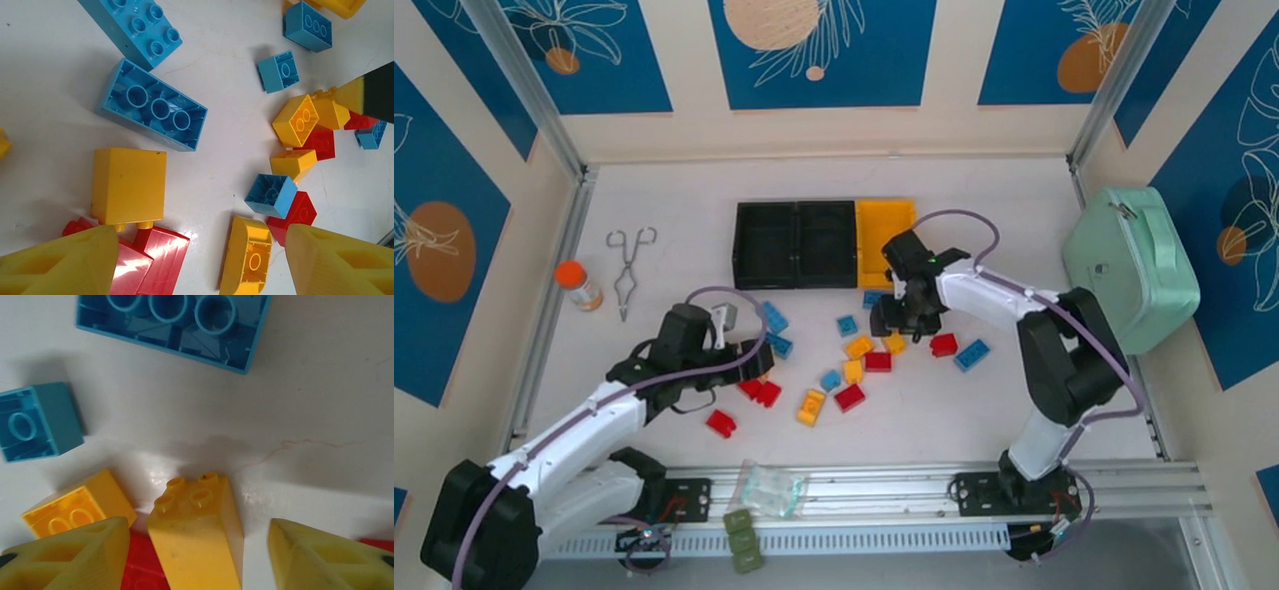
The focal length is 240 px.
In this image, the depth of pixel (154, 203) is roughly 0.13 m.
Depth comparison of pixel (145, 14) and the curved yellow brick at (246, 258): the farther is the curved yellow brick at (246, 258).
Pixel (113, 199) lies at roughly 0.12 m from the camera.
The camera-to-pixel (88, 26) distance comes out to 0.14 m.
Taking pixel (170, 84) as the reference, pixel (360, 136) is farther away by 0.18 m.
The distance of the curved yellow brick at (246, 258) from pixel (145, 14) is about 0.19 m.
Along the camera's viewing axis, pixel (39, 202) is 0.13 m out.
